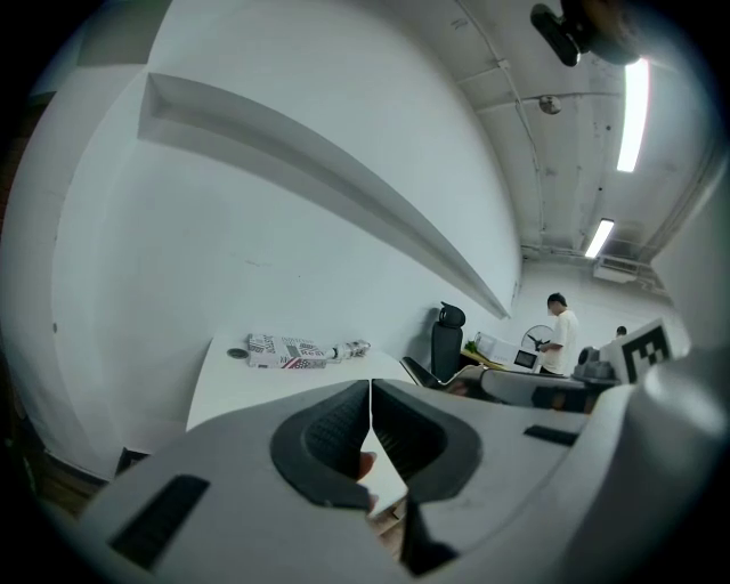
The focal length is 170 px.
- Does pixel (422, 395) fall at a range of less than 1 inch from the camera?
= No.
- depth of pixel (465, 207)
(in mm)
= 1058
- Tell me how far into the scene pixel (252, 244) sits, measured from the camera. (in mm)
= 511
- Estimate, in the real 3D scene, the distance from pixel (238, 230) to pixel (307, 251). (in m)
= 0.254
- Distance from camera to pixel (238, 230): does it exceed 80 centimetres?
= No.
